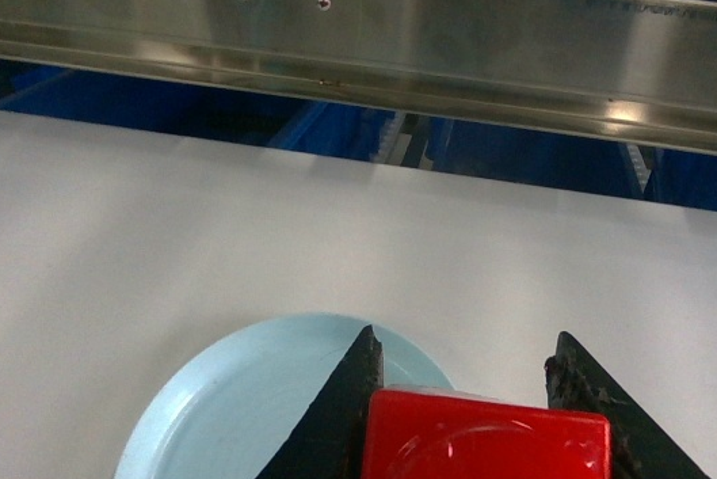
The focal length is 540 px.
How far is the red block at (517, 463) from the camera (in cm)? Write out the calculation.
True span ≈ 3.1 cm
Edges: (362, 463), (610, 463)
Apparent span = 610 − 362 = 248 px
Depth = focal length × true span / apparent span = 540 × 3.1 / 248 = 6.8 cm
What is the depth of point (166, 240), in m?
0.405
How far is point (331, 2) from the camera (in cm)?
35.5
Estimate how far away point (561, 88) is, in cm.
37.0
